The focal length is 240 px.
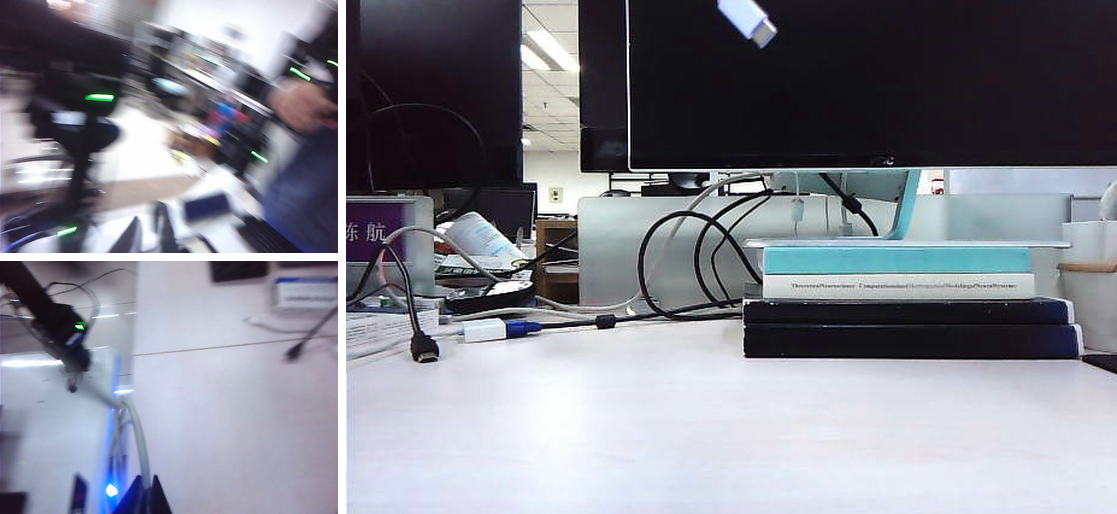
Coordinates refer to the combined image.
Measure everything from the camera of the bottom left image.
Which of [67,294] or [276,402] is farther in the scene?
[67,294]

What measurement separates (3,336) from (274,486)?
1.937 m

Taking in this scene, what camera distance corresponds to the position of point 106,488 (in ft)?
1.307

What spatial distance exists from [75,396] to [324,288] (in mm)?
589

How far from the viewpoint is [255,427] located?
0.424 metres

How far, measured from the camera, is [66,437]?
449mm

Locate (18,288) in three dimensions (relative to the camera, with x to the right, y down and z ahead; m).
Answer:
(-0.226, -0.146, 0.354)

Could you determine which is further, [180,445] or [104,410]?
[104,410]

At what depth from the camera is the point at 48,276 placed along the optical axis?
6.575ft

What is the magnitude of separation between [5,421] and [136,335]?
1.052ft

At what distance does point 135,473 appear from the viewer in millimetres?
403

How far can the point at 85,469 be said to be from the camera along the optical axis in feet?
1.367

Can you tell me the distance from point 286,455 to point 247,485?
84mm

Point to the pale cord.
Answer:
(138, 440)

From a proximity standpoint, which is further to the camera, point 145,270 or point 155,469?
point 145,270

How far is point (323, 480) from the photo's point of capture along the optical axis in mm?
374

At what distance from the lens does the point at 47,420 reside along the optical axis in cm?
47.2

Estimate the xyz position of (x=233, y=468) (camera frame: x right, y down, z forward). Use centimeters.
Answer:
(10.0, 13.5, 39.5)
